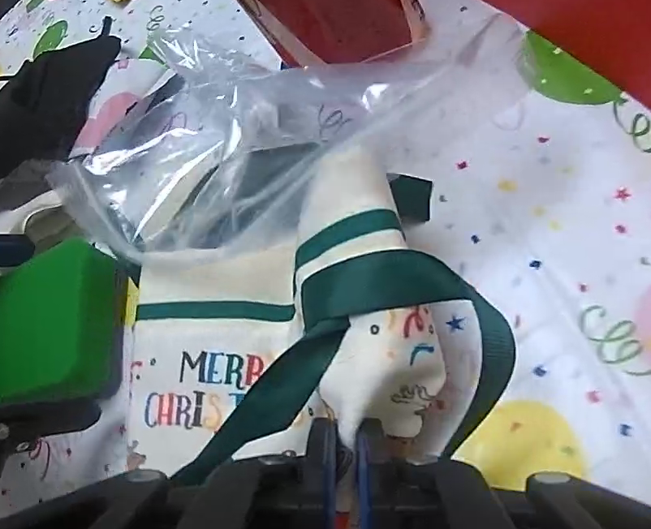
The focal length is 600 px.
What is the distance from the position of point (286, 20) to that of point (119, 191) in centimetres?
9.7

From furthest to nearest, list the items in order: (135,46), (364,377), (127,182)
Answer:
1. (135,46)
2. (127,182)
3. (364,377)

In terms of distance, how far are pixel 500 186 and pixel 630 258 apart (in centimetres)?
5.3

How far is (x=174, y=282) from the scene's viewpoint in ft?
0.72

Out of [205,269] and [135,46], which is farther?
[135,46]

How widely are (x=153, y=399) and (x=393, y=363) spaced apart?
10.4 centimetres

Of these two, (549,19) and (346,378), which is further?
(549,19)

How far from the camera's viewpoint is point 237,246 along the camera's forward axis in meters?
0.22

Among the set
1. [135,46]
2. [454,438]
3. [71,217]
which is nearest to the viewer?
[454,438]

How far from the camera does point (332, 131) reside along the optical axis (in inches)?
8.89

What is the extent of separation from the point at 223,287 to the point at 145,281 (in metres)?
0.03

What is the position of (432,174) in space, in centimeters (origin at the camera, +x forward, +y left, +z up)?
(22.0, -3.9, 3.4)

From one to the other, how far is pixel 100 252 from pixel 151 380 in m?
0.07

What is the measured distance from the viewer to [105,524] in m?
0.07

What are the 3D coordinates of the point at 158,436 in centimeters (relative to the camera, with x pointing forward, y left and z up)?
(19.9, 5.8, -5.9)

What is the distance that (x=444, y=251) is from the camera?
20.6 cm

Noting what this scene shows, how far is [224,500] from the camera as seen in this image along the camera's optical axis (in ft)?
0.27

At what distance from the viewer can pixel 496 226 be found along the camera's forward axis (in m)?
0.20

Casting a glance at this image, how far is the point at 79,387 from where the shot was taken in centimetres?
22.9

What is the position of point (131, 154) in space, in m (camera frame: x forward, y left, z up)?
(0.251, 0.084, 0.048)

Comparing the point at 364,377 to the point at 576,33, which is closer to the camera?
the point at 364,377

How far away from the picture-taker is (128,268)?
0.26 m

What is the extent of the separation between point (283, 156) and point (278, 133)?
1.1 cm
